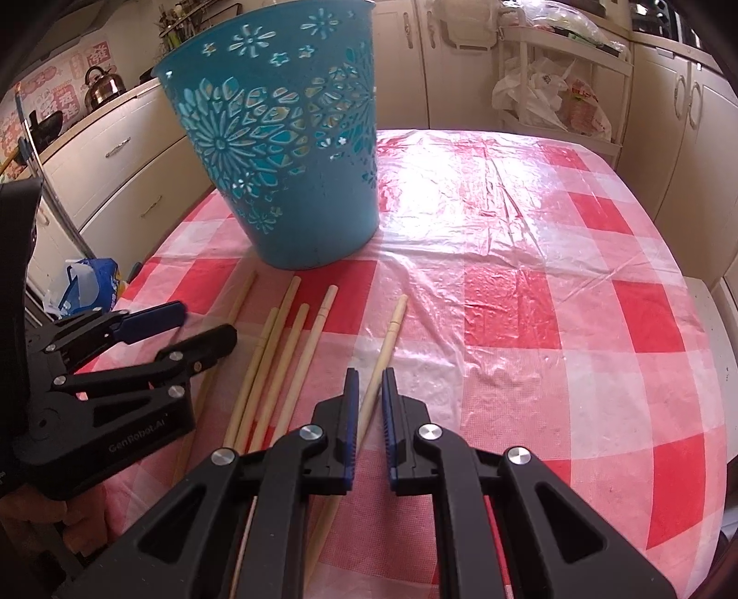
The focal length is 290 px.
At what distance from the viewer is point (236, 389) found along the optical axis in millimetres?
137

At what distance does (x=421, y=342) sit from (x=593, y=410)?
0.320 ft

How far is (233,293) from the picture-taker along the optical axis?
0.610 feet

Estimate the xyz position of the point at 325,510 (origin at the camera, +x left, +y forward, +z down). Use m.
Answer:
(0.019, 0.094, 0.088)

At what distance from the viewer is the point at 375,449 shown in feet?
0.36

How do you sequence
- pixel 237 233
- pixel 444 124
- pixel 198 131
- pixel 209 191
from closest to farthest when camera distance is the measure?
pixel 198 131 < pixel 237 233 < pixel 444 124 < pixel 209 191

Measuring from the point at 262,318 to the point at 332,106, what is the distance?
0.415 ft

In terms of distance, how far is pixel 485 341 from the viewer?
0.443 ft

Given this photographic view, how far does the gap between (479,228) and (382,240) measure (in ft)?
0.23

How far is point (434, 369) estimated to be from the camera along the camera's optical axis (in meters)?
0.13

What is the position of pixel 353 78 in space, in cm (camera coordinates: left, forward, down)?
(0.8, 10.8, -10.8)

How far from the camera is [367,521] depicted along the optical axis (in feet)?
0.29

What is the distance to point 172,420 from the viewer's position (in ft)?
0.26

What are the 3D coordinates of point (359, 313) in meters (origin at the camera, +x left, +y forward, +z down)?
(0.006, 0.159, 0.008)

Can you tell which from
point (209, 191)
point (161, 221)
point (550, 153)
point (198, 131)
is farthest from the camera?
point (209, 191)

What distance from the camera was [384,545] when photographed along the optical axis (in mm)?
81

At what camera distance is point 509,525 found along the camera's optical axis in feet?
0.16

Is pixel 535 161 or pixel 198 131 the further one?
pixel 535 161

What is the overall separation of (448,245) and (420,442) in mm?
139

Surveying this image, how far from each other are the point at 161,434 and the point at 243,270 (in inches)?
5.69

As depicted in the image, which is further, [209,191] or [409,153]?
[209,191]

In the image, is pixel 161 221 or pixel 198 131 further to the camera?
pixel 161 221

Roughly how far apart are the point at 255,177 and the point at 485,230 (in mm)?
154
